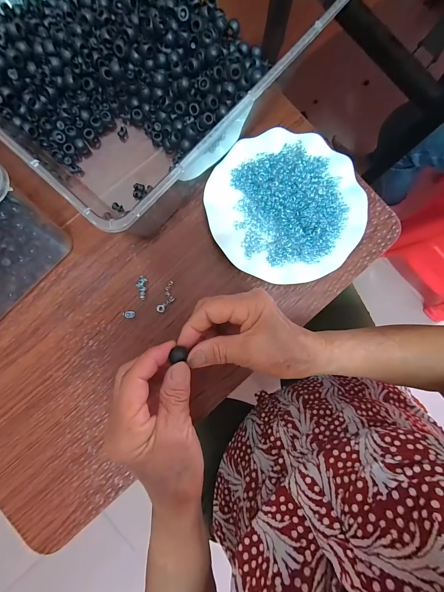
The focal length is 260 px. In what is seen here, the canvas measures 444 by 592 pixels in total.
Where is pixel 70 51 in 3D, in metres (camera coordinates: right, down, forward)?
(-0.160, -0.258, 0.271)

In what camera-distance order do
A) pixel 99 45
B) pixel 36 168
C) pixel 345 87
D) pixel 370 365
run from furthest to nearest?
pixel 345 87 > pixel 99 45 > pixel 370 365 > pixel 36 168

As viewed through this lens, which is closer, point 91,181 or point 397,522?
point 397,522

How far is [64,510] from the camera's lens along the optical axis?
290 millimetres

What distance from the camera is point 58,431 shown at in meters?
0.296

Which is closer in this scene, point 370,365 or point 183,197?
point 370,365

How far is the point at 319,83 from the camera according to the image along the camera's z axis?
2.922ft

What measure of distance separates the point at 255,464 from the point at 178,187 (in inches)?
13.56

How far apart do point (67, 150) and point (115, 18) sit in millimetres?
147

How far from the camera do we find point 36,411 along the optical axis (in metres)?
0.296

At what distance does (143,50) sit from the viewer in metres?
0.284

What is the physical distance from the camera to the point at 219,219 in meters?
0.307

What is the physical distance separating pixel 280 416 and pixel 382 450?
0.126 meters

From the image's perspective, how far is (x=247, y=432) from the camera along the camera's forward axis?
35.5 centimetres

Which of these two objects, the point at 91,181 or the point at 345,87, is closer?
the point at 91,181

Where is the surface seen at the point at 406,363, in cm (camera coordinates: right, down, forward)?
(17.3, 6.3, 24.0)

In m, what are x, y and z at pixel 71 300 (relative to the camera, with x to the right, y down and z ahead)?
(-0.182, 0.005, 0.311)

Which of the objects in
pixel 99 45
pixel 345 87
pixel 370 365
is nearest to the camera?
pixel 370 365

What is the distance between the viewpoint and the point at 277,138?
0.312m

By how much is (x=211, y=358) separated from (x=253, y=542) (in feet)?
0.569

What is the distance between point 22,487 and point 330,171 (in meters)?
0.515

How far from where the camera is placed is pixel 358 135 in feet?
3.035

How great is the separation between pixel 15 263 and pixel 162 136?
22.9 cm
